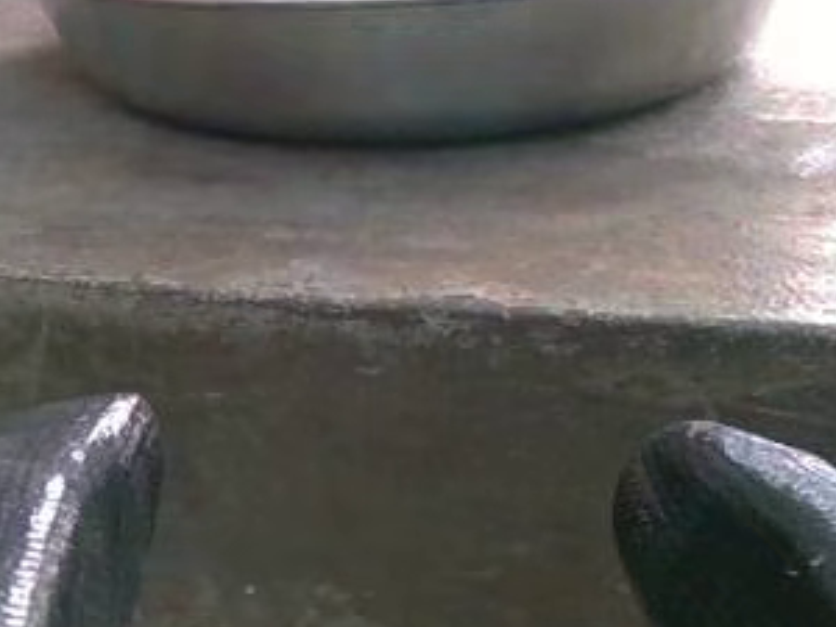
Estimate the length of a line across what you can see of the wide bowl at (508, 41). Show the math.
True span ≈ 14.7 cm
Endpoints: (67, 52), (755, 35)
Span in pixels = √((755 − 67)² + (52 − 35)²) = 688 px
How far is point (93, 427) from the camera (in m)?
0.090
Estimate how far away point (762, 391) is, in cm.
15.6
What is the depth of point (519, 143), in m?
0.218
